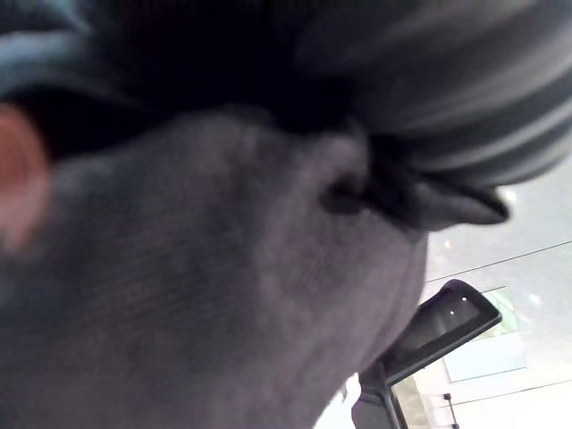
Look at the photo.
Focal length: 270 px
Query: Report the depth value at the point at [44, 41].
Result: The camera is 2.1 in from the point at [44, 41].
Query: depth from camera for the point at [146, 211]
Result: Close to 2.0 in.
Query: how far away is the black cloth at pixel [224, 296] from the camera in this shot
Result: It's about 2.0 in away.
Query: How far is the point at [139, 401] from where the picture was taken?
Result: The depth is 1.9 in.
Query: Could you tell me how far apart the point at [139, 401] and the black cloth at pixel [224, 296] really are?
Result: About 0.9 in, straight-line.
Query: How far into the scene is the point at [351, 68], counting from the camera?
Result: It's about 2.1 in away.
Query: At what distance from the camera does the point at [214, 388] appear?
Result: Close to 2.0 in.
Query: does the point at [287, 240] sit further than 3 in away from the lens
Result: No.
